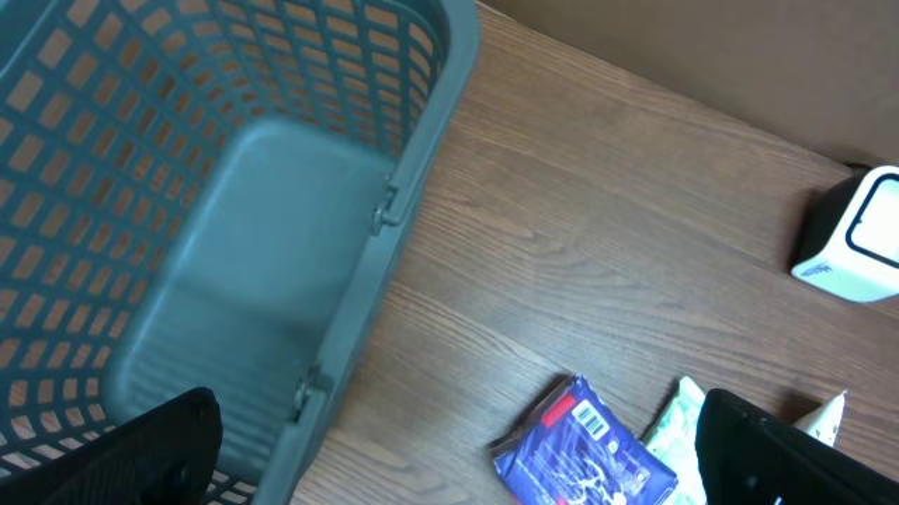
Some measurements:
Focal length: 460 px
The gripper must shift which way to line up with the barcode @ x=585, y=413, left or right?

right

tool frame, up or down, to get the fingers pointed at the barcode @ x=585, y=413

down

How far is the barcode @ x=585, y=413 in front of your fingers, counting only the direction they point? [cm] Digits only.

24.6

